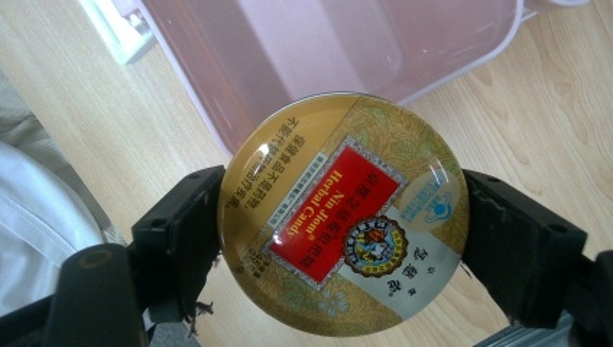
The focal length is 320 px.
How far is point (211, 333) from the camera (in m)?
0.295
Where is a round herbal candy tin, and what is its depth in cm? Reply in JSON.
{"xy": [343, 219], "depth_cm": 8.1}
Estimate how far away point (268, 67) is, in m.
0.261
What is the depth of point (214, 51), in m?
0.255
